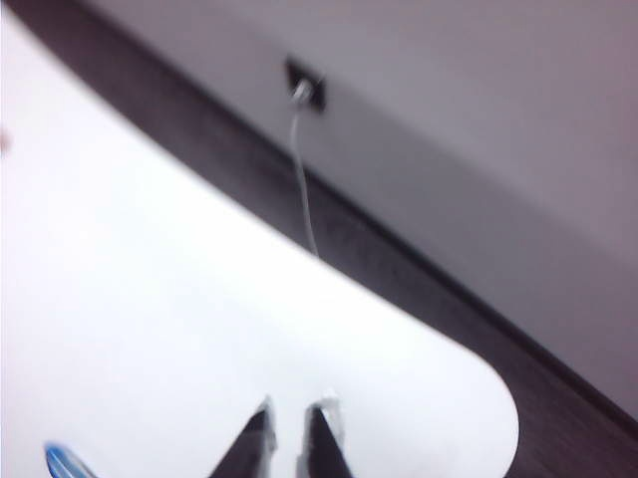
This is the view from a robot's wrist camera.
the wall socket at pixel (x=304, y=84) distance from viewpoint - 825 mm
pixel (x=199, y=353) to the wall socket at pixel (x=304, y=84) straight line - 619 mm
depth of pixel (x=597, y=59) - 436 mm
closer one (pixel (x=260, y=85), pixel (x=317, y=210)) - pixel (x=260, y=85)
